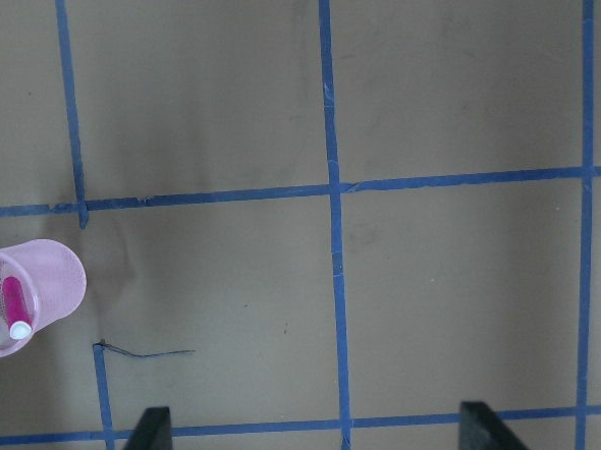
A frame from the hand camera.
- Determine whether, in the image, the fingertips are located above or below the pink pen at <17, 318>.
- below
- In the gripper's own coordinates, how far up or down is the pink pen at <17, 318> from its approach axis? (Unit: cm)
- down: 2.2 cm
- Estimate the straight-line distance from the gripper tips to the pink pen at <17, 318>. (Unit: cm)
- 29.5 cm
